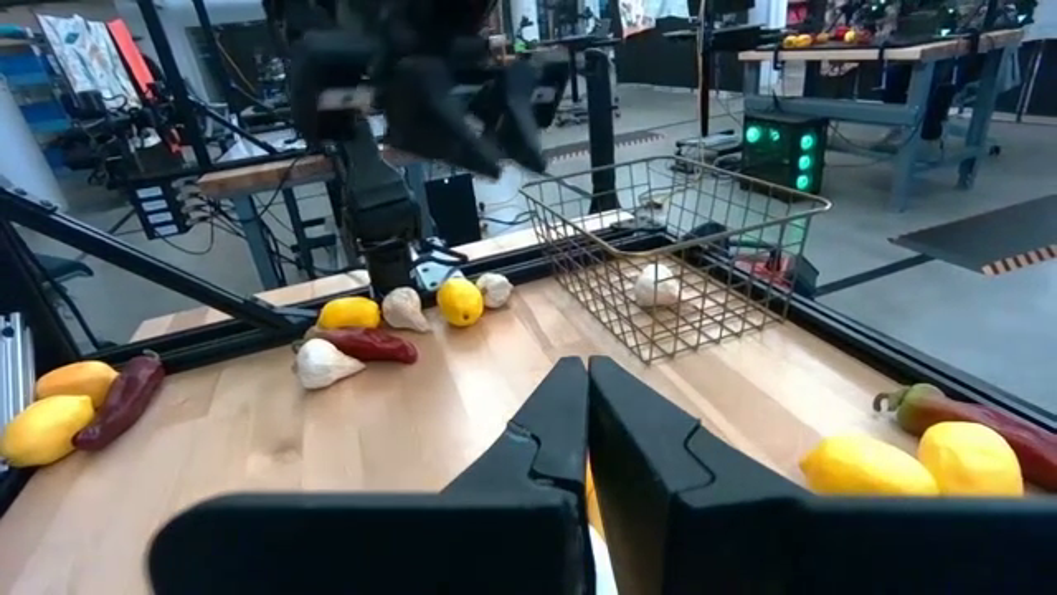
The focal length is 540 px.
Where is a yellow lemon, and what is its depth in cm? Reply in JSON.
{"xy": [459, 299], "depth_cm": 60.3}
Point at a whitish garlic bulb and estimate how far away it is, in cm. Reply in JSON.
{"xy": [402, 304], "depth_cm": 62.0}
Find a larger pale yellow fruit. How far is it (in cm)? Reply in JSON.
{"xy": [966, 455], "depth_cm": 31.2}
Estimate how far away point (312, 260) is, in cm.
266.2
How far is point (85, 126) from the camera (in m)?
1.72
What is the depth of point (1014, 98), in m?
4.03
